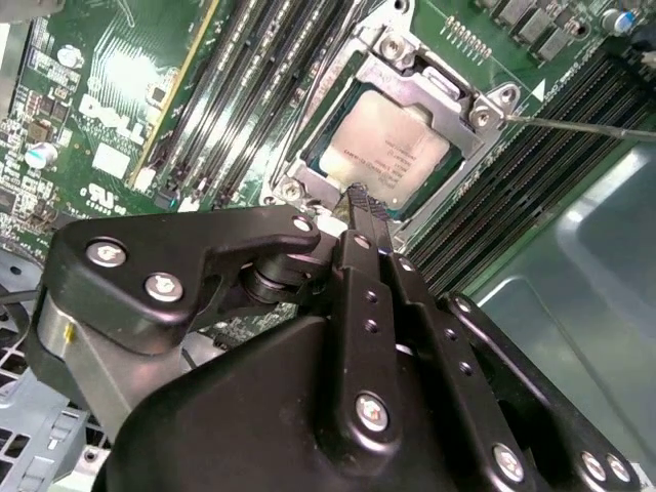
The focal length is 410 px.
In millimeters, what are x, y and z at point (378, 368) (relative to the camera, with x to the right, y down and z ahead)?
(9, 22, 72)

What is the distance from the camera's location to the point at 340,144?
0.541 ft

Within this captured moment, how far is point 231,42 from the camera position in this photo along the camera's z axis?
147 mm

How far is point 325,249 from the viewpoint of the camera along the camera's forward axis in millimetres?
120

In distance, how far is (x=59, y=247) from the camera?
0.067 meters

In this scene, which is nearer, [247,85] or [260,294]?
[260,294]

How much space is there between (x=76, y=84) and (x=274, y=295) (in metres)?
0.122

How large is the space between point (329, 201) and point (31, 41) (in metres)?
0.128

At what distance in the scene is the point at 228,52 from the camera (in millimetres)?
149

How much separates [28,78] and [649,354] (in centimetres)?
24.7

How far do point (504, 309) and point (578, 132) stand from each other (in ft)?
0.282

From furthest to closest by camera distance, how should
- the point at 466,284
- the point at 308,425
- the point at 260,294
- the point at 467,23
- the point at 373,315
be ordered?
1. the point at 466,284
2. the point at 467,23
3. the point at 260,294
4. the point at 373,315
5. the point at 308,425

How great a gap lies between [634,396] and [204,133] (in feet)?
0.598

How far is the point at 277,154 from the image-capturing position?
17.2cm

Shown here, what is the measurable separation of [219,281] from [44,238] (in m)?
0.148

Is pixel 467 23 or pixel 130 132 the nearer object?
pixel 467 23

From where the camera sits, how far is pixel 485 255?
0.664 feet

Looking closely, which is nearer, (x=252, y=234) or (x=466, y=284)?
(x=252, y=234)

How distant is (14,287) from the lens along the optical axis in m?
0.227

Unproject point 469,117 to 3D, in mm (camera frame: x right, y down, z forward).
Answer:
(58, -51, 164)

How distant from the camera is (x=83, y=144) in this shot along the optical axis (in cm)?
17.0

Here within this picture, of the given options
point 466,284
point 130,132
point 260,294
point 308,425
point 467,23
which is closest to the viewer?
point 308,425

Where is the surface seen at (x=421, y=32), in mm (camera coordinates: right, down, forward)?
(35, -78, 149)
